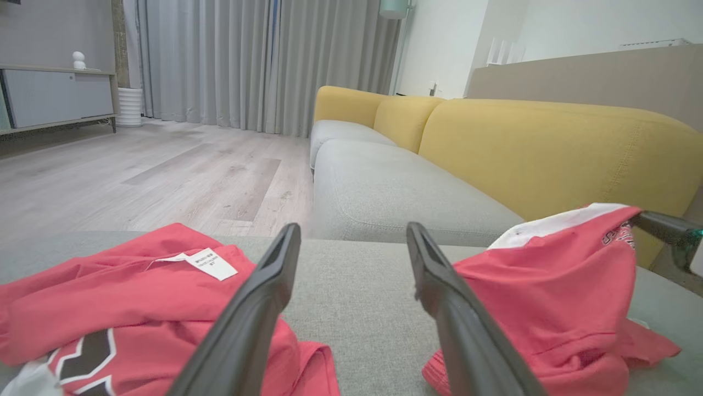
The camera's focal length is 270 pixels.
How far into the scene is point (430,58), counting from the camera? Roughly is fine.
Roughly 2.3 metres from the viewpoint.
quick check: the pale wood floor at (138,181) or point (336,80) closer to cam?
It's the pale wood floor at (138,181).
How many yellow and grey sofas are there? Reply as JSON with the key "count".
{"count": 1}
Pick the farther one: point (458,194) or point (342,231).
Point (458,194), by depth.
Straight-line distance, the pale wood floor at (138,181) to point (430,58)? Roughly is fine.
Around 2.3 metres.
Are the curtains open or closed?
Closed
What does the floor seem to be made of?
Pale wood planks
